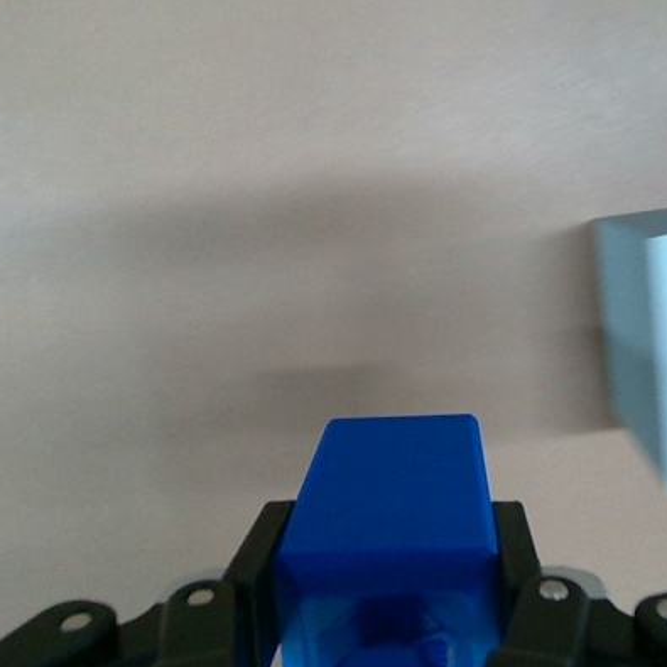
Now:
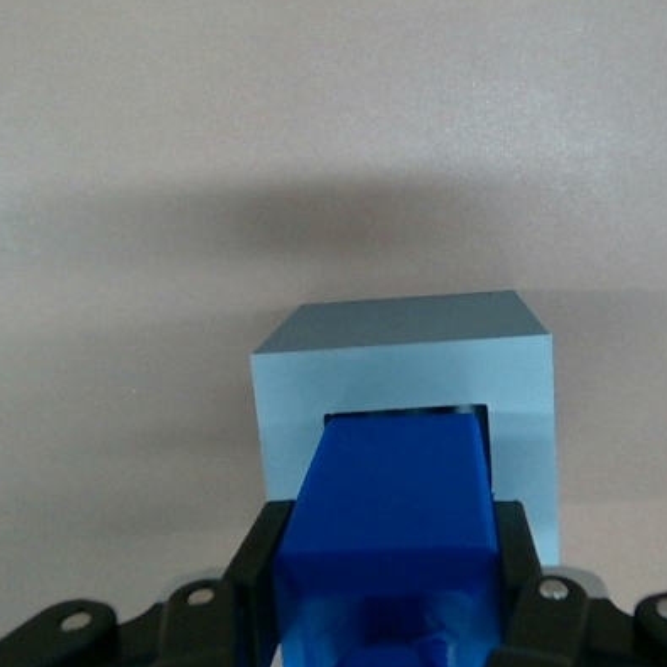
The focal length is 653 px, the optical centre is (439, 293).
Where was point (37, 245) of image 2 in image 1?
[344, 177]
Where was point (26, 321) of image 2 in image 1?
[332, 251]
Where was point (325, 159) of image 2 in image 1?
[617, 75]
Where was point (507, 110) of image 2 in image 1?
out of view
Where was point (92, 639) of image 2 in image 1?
on the gripper
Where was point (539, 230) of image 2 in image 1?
out of view
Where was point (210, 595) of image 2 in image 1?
on the gripper
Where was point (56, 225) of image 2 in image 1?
[362, 156]
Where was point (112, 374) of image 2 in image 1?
[413, 297]
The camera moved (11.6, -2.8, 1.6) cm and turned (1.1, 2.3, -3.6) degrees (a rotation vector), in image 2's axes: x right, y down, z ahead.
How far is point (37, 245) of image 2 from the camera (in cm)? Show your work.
Same point in image 1: (344, 177)
Lens distortion: small
Without the rotation = (344, 177) rotated by (-1.1, -2.3, 3.6) degrees = (325, 183)
Disparity in x = 325 - 37 = 288 px
Pixels from centre = 325 - 439 = -114 px
Depth = (focal length · move right - pixels from centre · move ahead) / disparity = (653 · 11.6 - (-114) · 1.6) / 288 = (7574.8 - (-182.4)) / 288 = 7757.2 / 288 = 26.9 cm
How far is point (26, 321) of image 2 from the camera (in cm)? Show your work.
Same point in image 1: (332, 251)
Lens distortion: small
Without the rotation = (332, 251) rotated by (-1.1, -2.3, 3.6) degrees = (308, 256)
Disparity in x = 308 - 26 = 282 px
Pixels from centre = 308 - 439 = -131 px
Depth = (focal length · move right - pixels from centre · move ahead) / disparity = (653 · 11.6 - (-131) · 1.6) / 282 = (7574.8 - (-209.6)) / 282 = 7784.4 / 282 = 27.6 cm
